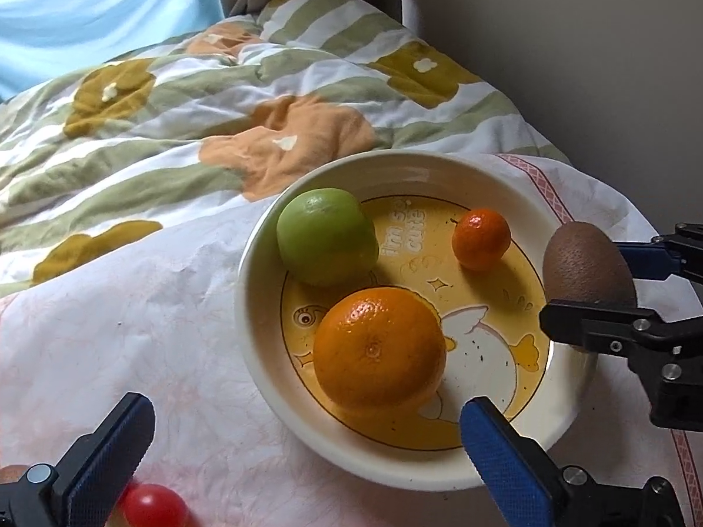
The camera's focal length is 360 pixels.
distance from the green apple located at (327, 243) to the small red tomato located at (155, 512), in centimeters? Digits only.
15.2
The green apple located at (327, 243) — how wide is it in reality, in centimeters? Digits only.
4.8
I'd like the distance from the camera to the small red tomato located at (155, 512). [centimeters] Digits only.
13.4
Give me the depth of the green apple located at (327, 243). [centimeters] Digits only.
16.9
